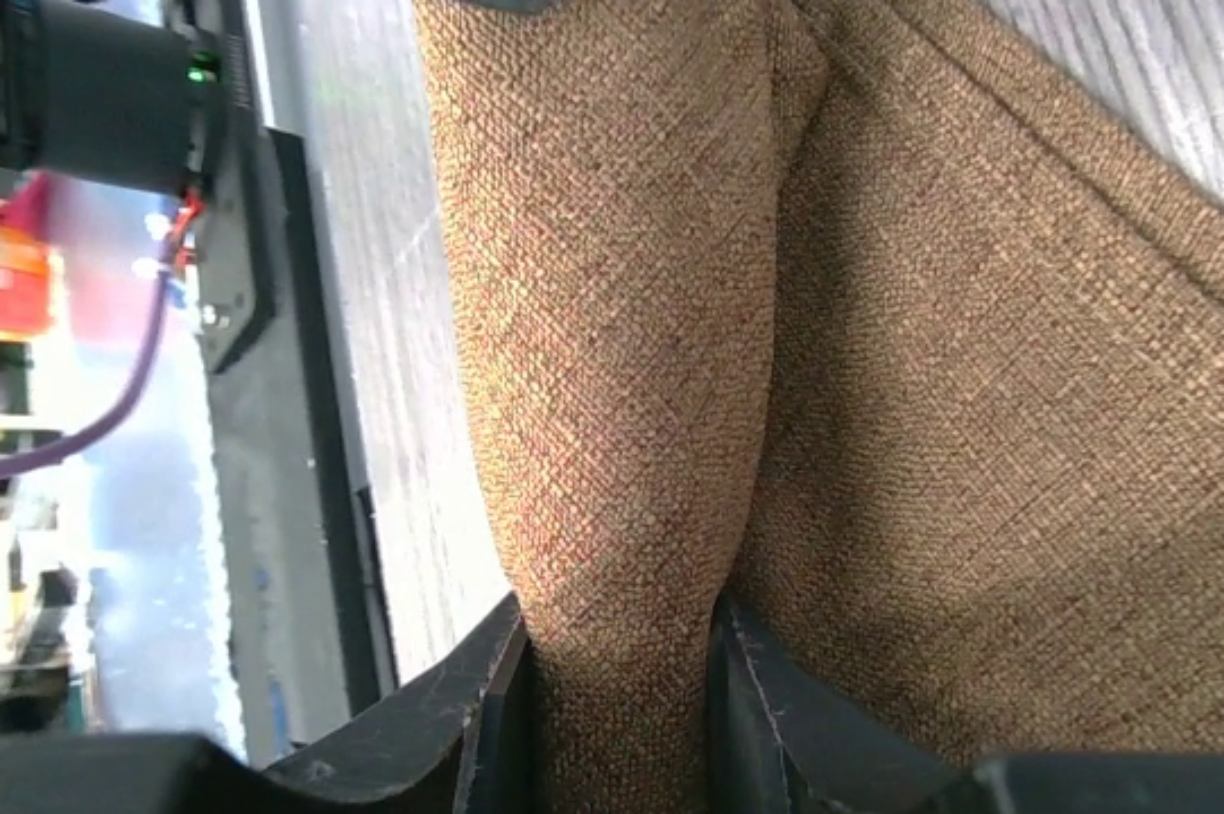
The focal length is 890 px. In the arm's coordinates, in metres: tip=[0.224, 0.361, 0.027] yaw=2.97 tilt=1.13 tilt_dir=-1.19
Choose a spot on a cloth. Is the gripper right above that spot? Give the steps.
Cloth: at (845, 328)
Where the gripper would land: (691, 615)
Gap right in the picture ≈ 0.034 m
Gap up in the picture ≈ 0.046 m
Picture right, in the arm's axes = (cos(yaw), sin(yaw)) = (cos(2.97), sin(2.97)) = (-0.985, 0.171)
Picture up, in the arm's axes = (-sin(yaw), cos(yaw)) = (-0.171, -0.985)
Move = gap right × picture right + gap up × picture up = 0.034 × (-0.985, 0.171) + 0.046 × (-0.171, -0.985) = (-0.041, -0.039) m
Goal = tip + move = (0.224, 0.361) + (-0.041, -0.039) = (0.183, 0.322) m
Distance to move = √((-0.041)² + (-0.039)²) = 0.057 m
Lined up (within 0.02 m)? 0.057 ≥ 0.02, so no
